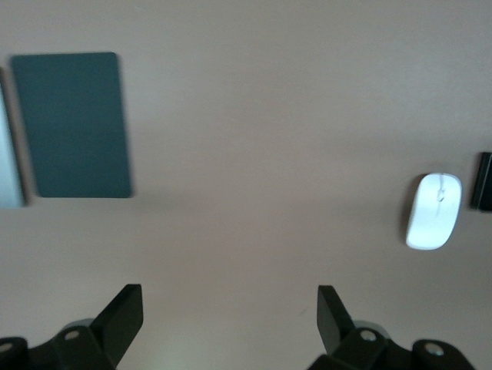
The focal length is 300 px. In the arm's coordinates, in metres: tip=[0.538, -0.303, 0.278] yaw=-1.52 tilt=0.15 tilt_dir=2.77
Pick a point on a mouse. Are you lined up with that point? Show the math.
Mouse: pixel (434, 211)
Spot straight below the gripper: (252, 188)
Offset right in the picture ~ 0.250 m
Offset up in the picture ~ -0.028 m
Picture right, in the arm's axes = (cos(yaw), sin(yaw)) = (cos(-1.52), sin(-1.52)) = (0.051, -0.999)
Picture up, in the arm's axes = (-sin(yaw), cos(yaw)) = (0.999, 0.051)
Move = offset right * picture right + offset up * picture up = 0.250 * (0.051, -0.999) + (-0.028) * (0.999, 0.051) = (-0.015, -0.251) m
New position = tip + move = (0.538, -0.303) + (-0.015, -0.251) = (0.523, -0.554) m
Length of the move = sqrt((-0.015)**2 + (-0.251)**2) = 0.251 m
Lined up (within 0.02 m)? 0.251 >= 0.02, so no
